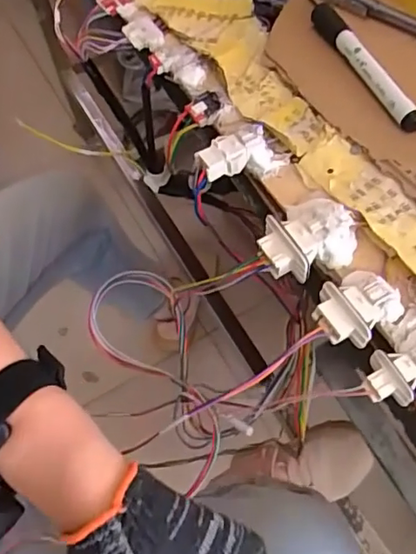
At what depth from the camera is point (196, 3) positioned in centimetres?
44.3

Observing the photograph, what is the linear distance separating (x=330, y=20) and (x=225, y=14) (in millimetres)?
87

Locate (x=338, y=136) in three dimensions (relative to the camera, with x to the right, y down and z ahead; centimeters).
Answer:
(9.3, -10.0, 37.1)

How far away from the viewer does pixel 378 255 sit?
336 mm

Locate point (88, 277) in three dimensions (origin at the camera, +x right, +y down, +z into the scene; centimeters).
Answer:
(-18.0, 0.0, 85.5)

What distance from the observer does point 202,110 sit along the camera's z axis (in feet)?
1.289

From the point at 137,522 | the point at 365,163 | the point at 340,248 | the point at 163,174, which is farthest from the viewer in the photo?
the point at 163,174

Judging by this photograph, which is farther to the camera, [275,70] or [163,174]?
[163,174]

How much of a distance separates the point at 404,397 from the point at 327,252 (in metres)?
0.097

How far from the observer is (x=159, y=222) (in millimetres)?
1087

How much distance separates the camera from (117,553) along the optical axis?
265 millimetres

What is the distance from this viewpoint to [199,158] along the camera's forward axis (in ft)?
1.198

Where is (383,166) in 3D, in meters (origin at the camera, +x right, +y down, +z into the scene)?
(0.121, -0.076, 0.360)

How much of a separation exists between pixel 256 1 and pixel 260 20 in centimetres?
2.8

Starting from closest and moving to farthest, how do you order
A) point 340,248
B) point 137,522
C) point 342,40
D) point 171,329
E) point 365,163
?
point 137,522, point 340,248, point 365,163, point 342,40, point 171,329

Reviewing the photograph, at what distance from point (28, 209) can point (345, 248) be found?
51.5 centimetres

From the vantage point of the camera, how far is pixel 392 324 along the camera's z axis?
31.2 cm

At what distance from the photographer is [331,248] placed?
0.329 metres

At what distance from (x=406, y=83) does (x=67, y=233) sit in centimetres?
49.0

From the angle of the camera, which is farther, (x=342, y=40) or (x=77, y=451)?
(x=342, y=40)

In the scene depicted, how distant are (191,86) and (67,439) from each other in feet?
0.878

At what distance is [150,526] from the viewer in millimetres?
270

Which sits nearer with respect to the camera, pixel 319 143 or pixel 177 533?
pixel 177 533
